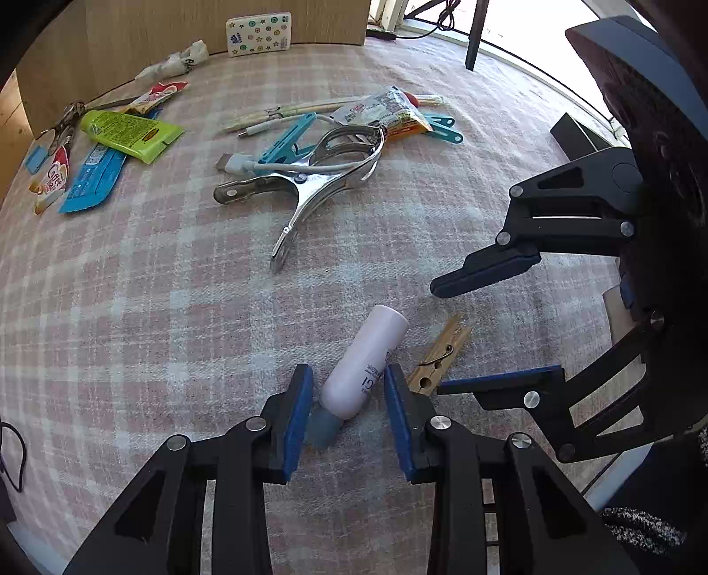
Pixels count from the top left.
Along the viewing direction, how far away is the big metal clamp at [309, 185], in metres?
Around 0.135 metres.
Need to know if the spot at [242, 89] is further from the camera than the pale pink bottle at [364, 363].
yes
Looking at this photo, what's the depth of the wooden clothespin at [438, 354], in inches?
5.0 inches from the camera.
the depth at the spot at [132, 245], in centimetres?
I'd say 12.7 centimetres.
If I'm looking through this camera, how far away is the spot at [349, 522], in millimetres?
It's about 106 millimetres away.
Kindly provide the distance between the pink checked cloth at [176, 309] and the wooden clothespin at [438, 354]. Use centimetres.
The distance is about 13.8 centimetres.
